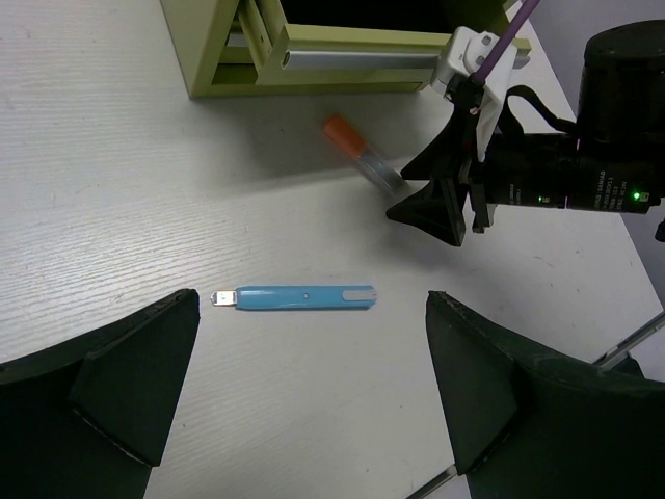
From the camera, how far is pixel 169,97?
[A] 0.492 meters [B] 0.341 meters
B
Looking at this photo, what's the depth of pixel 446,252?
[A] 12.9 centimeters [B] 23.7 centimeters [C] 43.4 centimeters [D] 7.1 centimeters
C
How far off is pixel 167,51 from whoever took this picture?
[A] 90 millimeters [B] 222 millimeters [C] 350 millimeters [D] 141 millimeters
C
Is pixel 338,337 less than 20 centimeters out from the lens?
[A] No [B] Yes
A
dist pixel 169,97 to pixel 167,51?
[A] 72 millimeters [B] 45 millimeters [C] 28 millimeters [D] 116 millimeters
B
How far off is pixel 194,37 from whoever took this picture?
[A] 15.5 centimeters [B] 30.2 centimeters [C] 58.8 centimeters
B
